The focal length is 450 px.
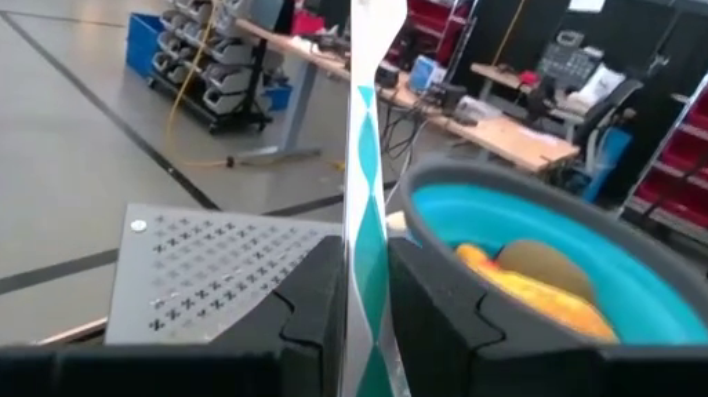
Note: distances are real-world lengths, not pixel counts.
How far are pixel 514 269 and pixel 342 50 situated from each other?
7.459ft

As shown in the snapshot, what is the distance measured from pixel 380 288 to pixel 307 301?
29 millimetres

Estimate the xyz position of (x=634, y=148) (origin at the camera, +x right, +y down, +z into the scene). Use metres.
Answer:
(2.299, -0.418, 3.784)

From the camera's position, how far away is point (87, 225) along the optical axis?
1752 millimetres

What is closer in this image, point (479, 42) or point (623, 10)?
point (623, 10)

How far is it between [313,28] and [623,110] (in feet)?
8.692

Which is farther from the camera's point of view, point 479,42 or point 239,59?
point 479,42

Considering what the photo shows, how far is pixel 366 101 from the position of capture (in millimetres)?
122

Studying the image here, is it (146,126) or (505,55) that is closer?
(146,126)

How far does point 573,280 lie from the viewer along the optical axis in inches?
11.68

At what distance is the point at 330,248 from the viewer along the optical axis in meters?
0.097

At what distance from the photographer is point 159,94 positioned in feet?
10.456

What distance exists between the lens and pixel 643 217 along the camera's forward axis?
148.58 inches

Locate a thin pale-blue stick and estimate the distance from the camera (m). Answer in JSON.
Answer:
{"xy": [367, 138], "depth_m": 0.116}

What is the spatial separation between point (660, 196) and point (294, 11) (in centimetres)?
320.0

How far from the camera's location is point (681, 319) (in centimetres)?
28.1

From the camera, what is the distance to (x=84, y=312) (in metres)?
1.400

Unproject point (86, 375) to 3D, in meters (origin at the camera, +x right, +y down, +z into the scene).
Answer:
(-0.021, 0.014, 0.033)
